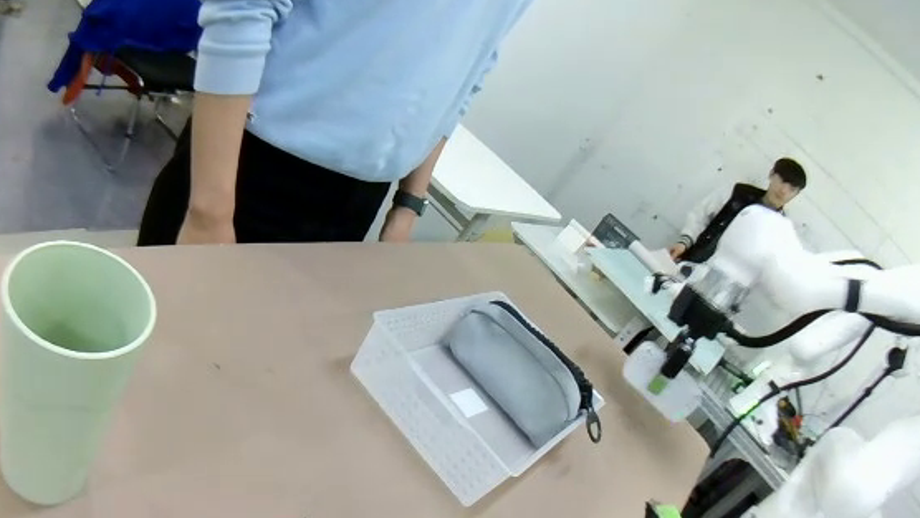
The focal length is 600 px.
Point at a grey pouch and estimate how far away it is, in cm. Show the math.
Position in the image: (522, 369)
Edges: (470, 313), (570, 423)
Apparent size = √((570 − 470)² + (423 − 313)²) = 149 px
Physical size ≈ 18.5 cm
Distance = focal length × physical size ÷ apparent size = 600 × 18.5 ÷ 149 = 74.5 cm
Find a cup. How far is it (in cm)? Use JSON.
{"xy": [76, 303], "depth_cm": 31.6}
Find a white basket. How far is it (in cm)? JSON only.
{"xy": [404, 364], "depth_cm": 58.0}
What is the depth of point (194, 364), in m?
0.504
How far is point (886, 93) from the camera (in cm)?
218.1
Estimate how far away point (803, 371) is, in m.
1.694
